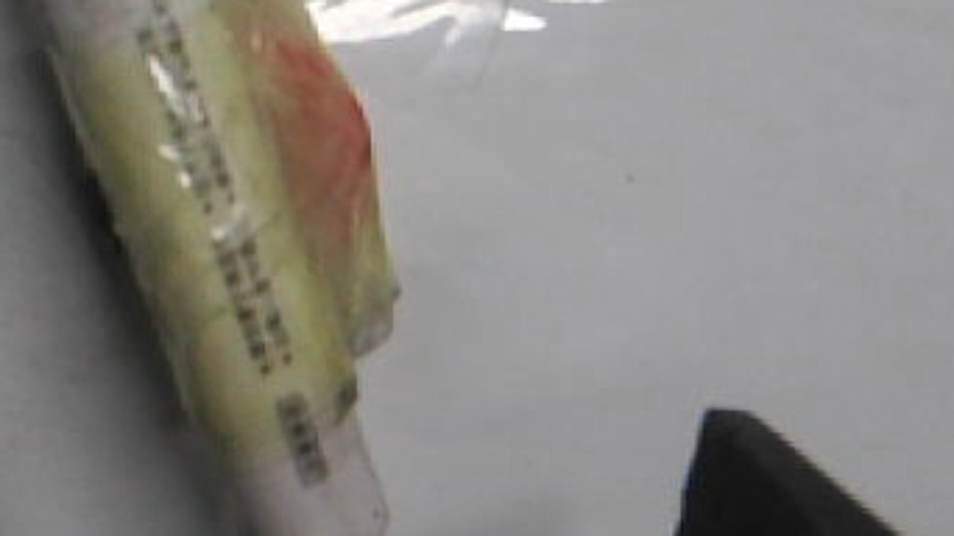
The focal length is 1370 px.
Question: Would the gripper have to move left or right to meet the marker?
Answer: Left.

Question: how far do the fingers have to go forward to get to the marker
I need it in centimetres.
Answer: 2.5 cm.

